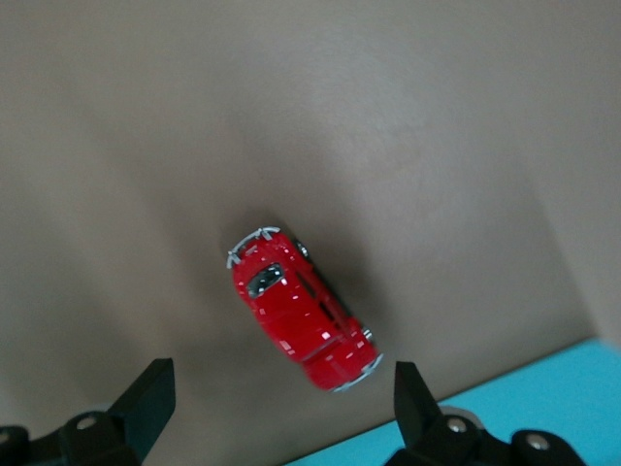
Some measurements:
Question: If the gripper heads right from where it is now, is it moving away from the box located at (563, 388)? Yes or no?
Answer: No.

Question: Relative to the toy located at (300, 310), which way is the box located at (563, 388) in the photo: right or left?
Answer: Right.

Question: Ignoring left and right, is the box located at (563, 388) up or down from the toy located at (300, 310) in the picture?
Answer: Down.

